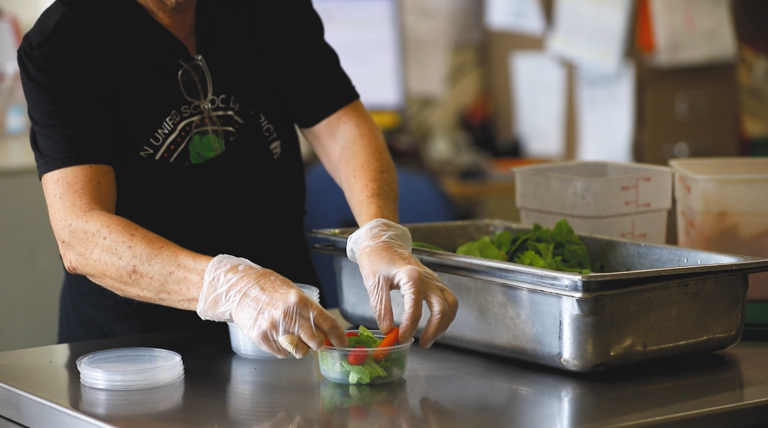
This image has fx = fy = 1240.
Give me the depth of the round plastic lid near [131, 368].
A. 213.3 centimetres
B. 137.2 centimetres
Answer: B.
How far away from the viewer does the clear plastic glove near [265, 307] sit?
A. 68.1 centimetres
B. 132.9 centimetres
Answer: B.
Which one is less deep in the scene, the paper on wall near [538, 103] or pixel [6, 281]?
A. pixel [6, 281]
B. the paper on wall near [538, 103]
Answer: A.
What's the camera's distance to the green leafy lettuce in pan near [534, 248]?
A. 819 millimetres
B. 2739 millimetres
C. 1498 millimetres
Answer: C.
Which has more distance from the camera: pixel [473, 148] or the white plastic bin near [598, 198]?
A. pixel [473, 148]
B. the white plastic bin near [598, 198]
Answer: A.
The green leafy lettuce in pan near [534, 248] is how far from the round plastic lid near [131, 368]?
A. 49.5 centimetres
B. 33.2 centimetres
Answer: A.
